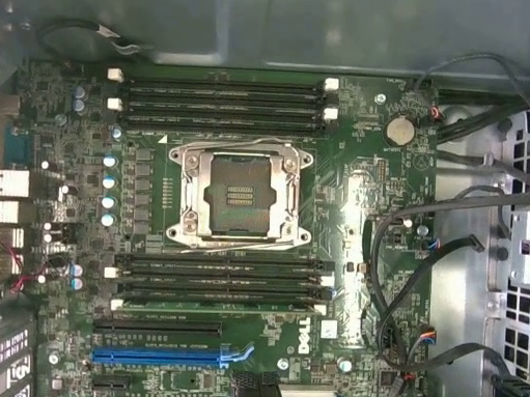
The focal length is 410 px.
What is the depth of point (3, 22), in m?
0.220
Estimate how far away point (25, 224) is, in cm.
27.8
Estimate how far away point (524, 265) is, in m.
0.221
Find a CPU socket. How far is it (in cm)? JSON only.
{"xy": [241, 188], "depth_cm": 29.2}
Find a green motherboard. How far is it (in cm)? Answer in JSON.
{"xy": [213, 203], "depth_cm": 29.1}
